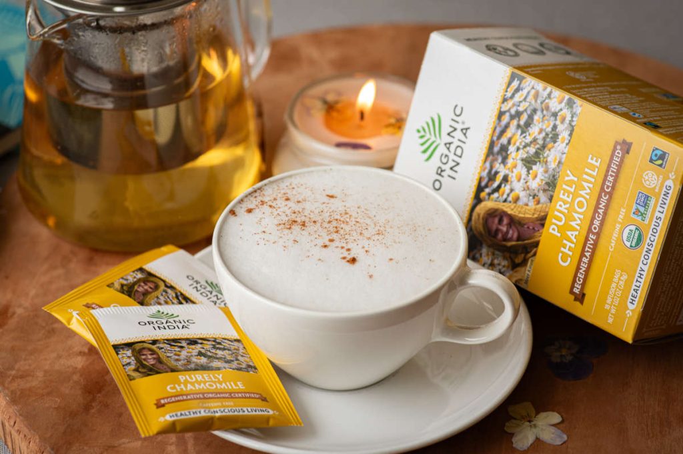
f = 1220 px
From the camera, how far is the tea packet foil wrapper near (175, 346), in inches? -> 18.7in.
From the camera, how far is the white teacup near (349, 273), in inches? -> 17.9in.
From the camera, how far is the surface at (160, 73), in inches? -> 20.7in.
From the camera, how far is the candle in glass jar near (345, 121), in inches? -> 23.7in.
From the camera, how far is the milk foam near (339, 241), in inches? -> 18.4in.
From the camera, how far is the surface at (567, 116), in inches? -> 19.3in.
